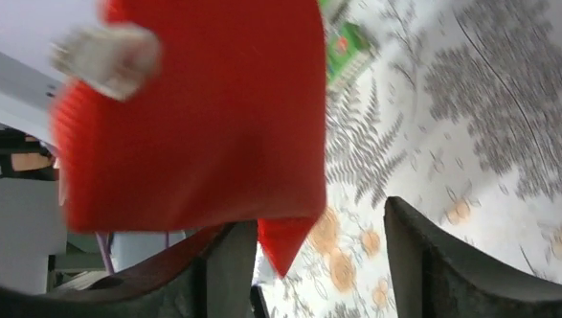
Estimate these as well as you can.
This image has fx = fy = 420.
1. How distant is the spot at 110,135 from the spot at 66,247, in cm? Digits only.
263.1
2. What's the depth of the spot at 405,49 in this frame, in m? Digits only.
0.292
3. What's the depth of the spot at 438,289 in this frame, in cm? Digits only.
7.7
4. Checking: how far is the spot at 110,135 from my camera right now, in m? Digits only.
0.078
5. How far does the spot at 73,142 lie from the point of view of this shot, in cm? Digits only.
7.6
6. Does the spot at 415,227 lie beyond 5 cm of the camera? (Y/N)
Y
